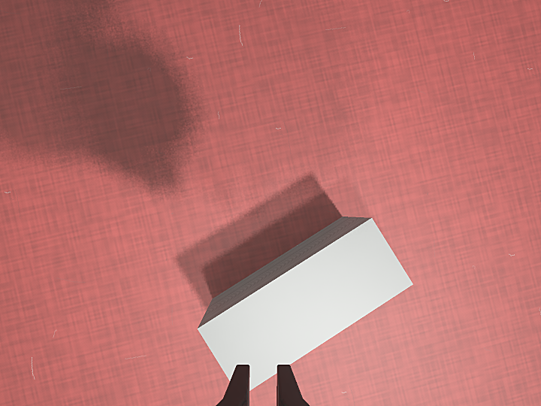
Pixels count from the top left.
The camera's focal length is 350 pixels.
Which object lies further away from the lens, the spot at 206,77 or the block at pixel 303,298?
the spot at 206,77

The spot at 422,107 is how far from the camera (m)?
roughly 0.270 meters

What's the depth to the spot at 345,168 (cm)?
roughly 26.6 centimeters

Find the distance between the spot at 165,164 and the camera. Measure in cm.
roughly 26.0 centimeters

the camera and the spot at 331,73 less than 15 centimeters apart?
no

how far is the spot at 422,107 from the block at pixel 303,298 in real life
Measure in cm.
roughly 17.7 centimeters

